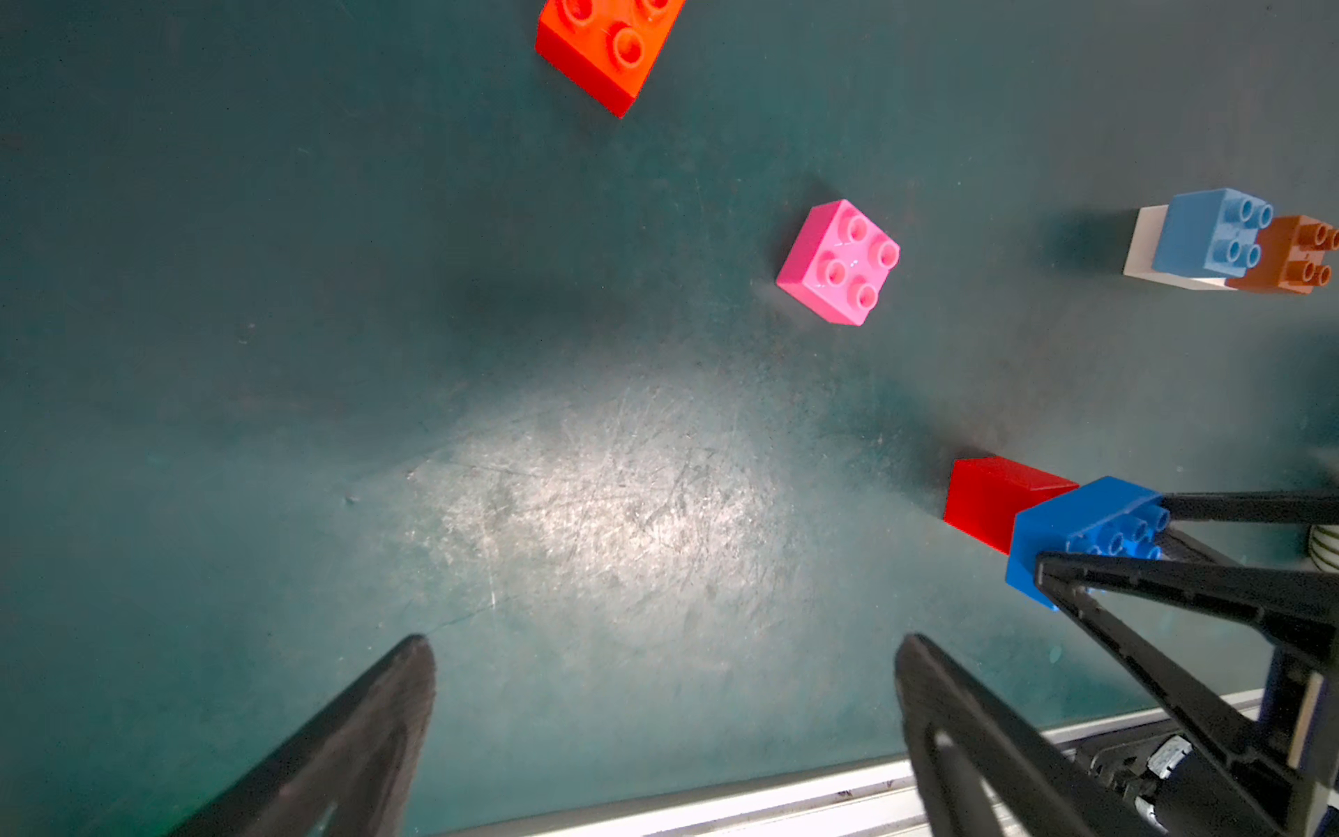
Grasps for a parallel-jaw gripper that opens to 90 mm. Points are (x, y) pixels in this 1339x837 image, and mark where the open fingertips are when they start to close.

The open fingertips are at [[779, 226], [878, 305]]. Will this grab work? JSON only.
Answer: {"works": true}

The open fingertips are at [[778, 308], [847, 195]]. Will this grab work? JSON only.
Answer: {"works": true}

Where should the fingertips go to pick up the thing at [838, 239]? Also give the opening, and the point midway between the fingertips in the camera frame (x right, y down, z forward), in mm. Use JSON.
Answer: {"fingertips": [[759, 221], [893, 307]], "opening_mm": 69, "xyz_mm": [64, -51, 180]}

